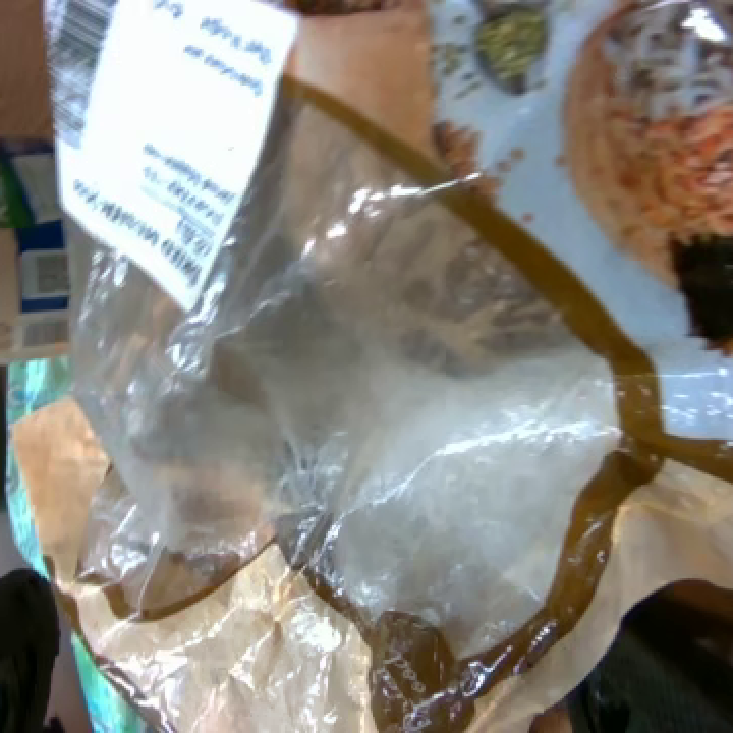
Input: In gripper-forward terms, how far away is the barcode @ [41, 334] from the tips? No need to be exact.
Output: About 0.10 meters
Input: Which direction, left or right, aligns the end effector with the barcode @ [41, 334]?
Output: Left
